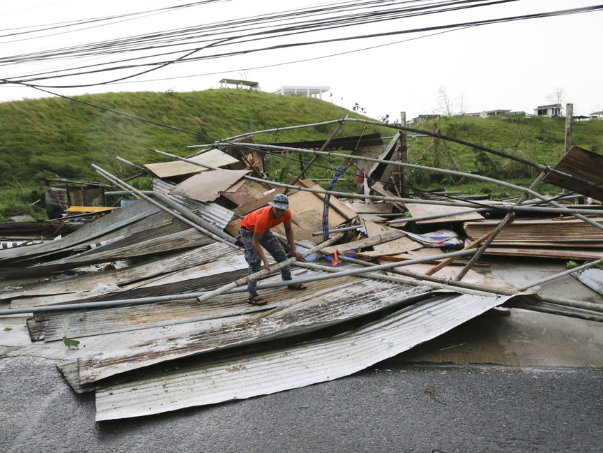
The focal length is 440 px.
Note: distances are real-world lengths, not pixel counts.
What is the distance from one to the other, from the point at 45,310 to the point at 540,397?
15.8ft

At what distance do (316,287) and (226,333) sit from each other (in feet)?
5.06

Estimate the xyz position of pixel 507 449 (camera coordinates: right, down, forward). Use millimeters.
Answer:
(1421, 1535, 2946)

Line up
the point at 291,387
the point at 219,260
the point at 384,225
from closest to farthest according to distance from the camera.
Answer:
the point at 291,387 → the point at 219,260 → the point at 384,225

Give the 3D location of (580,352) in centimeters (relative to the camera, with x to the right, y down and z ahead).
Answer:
(270, 122, 412)

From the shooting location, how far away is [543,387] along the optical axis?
3629 mm

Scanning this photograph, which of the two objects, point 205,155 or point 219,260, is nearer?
point 219,260

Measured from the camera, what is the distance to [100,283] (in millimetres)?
6681

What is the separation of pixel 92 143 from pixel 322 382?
59.9 feet

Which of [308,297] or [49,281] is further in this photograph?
[49,281]

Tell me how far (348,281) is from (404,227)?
10.4ft

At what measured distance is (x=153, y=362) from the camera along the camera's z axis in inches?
155

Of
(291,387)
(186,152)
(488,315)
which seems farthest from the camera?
(186,152)

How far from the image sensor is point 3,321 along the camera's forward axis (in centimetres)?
599

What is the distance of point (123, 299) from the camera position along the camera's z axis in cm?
580

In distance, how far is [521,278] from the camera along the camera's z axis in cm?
629

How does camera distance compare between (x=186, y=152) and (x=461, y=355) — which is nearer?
(x=461, y=355)

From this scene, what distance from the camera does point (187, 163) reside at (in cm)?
1051

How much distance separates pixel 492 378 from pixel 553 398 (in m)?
0.49

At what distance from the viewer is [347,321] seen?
181 inches

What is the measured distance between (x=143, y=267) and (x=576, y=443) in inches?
241

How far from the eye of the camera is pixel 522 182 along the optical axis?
15095mm

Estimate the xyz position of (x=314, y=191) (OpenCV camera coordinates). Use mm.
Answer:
(196, -507, 6325)
